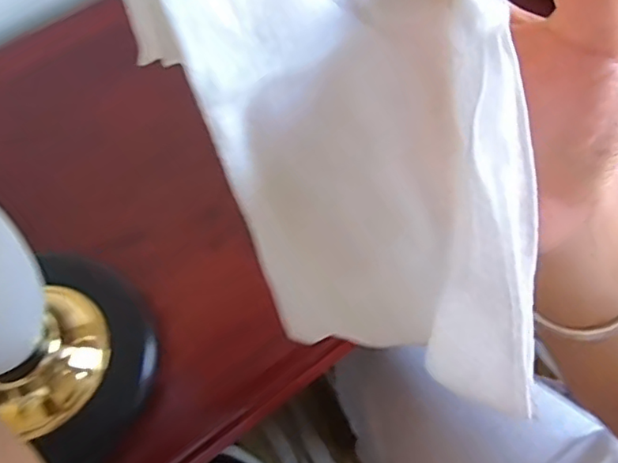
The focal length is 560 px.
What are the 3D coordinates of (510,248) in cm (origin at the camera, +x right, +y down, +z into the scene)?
(5.3, 0.4, 15.1)

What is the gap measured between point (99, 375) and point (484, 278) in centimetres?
37.4

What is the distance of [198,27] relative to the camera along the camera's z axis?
0.415 feet

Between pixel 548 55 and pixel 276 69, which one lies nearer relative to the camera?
pixel 276 69

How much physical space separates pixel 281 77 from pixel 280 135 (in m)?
0.020

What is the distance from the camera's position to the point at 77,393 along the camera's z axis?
0.446 meters

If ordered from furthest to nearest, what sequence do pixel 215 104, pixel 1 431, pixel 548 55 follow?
pixel 1 431
pixel 548 55
pixel 215 104

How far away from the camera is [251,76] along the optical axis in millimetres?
139

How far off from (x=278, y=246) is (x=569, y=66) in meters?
0.112

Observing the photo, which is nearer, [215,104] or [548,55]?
[215,104]

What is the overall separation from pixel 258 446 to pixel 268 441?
0.020m

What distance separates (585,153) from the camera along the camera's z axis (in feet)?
0.601

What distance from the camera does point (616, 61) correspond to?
16.4cm

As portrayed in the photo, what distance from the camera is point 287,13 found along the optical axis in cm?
13.6

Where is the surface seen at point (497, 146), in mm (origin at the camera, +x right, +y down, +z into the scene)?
(49, -22, 143)

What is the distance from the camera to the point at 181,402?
51.6 cm

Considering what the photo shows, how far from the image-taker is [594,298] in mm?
245

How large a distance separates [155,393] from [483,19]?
0.449 m

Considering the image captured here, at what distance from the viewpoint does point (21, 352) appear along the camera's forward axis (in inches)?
14.90

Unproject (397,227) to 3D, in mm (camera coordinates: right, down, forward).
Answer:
(31, -2, 196)

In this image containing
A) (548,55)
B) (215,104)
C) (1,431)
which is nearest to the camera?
(215,104)

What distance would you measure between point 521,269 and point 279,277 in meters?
0.092
